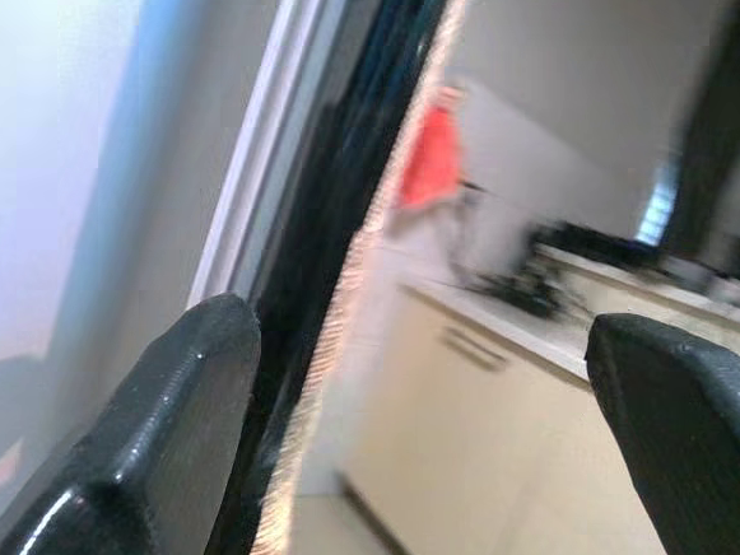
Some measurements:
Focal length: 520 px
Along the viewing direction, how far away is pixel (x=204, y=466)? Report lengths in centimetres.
Pixel (x=204, y=466) sits about 7.5 centimetres away.
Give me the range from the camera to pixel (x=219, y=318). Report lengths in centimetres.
8.4 centimetres from the camera.
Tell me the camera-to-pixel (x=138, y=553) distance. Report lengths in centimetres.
About 6.2 centimetres from the camera.
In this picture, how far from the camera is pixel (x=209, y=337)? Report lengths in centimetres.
7.8 centimetres from the camera.
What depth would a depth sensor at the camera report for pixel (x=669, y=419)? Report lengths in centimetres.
Pixel (x=669, y=419) sits about 7.5 centimetres away.
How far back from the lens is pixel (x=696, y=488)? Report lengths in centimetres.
6.9 centimetres or so.
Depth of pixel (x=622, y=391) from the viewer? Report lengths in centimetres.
8.9 centimetres, roughly.
